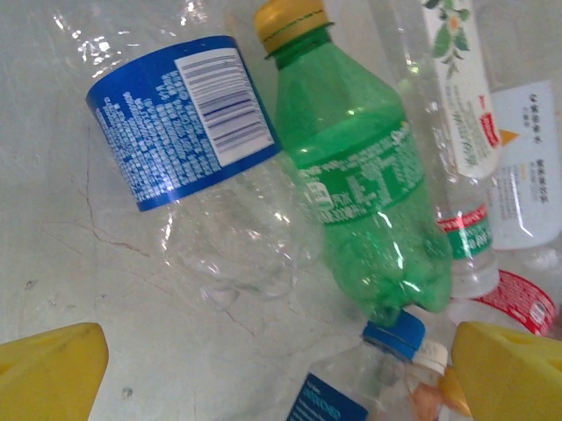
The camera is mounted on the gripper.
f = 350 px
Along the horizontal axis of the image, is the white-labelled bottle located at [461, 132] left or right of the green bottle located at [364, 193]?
right

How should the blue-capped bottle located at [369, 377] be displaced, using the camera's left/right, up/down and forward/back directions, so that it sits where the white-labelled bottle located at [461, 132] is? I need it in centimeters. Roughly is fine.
4 centimetres right, 12 centimetres up, 1 centimetre back

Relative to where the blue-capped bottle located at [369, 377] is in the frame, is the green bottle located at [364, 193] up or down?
up

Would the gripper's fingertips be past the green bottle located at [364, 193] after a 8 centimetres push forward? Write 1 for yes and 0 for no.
1

